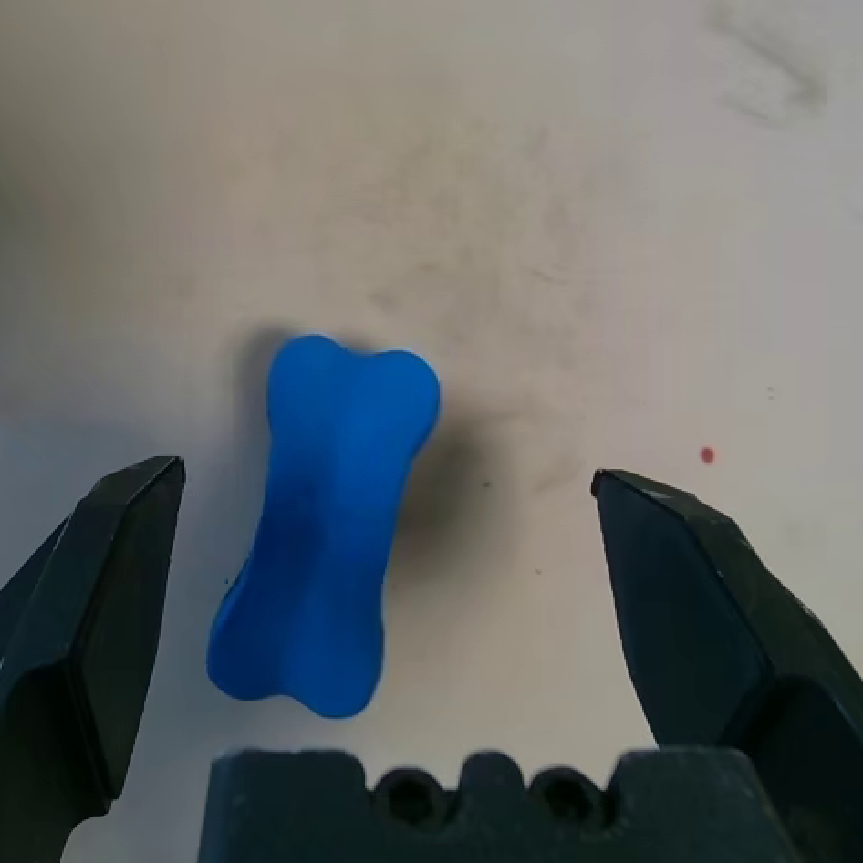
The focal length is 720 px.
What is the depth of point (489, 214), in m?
0.15
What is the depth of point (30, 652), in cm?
7.0
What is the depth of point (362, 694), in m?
0.12
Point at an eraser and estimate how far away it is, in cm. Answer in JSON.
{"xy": [322, 546], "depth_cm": 12.5}
